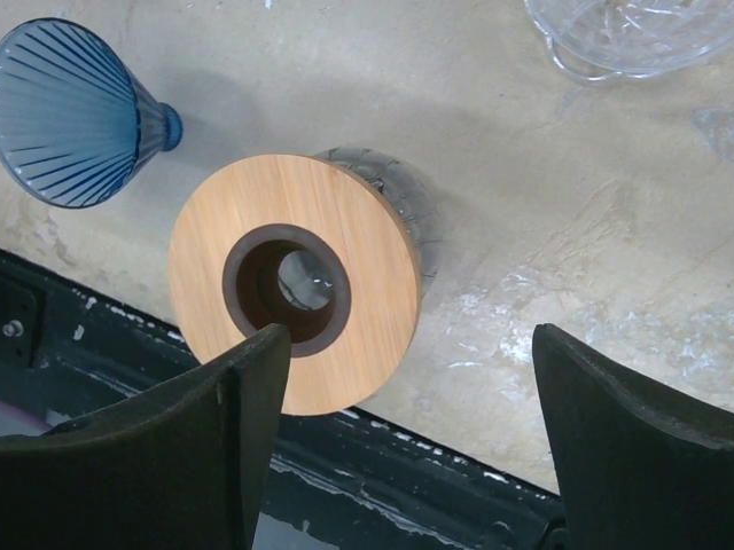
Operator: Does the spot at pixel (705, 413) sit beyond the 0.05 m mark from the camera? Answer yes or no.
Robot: Yes
